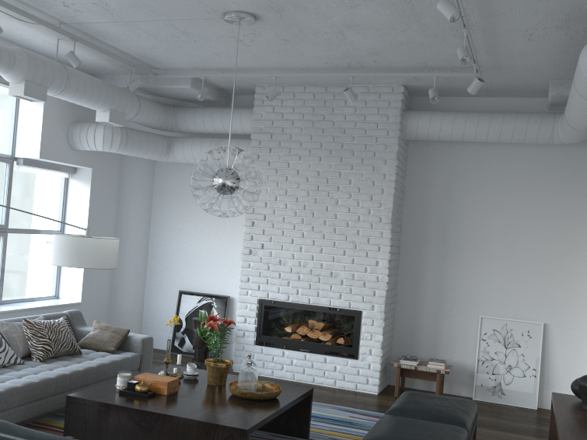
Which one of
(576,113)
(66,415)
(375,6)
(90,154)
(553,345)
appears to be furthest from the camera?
(90,154)

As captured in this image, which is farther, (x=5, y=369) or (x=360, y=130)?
(x=360, y=130)

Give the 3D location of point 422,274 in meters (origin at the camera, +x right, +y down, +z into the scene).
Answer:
(1.42, 0.60, 7.63)

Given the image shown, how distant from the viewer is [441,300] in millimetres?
7558

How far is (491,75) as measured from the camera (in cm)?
652

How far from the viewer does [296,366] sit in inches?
293

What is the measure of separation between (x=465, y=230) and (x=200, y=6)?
388 cm

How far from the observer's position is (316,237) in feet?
24.3

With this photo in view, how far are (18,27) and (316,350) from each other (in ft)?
14.1

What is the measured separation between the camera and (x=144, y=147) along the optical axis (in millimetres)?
7829

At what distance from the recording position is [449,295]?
296 inches

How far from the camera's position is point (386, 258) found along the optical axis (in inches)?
282

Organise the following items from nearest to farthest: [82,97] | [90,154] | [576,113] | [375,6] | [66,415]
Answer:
[66,415]
[375,6]
[576,113]
[82,97]
[90,154]

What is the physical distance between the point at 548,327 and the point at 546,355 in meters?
0.29

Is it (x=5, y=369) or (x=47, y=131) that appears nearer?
(x=5, y=369)

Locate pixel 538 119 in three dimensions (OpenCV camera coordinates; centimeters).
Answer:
(241, -99, 687)

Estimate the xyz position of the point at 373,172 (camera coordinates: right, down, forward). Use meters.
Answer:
(0.84, -0.49, 7.26)

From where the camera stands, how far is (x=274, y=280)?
7.55 m

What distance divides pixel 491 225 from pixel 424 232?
2.32 feet

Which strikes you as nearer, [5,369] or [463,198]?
[5,369]

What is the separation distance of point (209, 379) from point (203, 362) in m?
2.33

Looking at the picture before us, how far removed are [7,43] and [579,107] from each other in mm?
5163

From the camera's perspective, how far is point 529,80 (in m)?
6.62
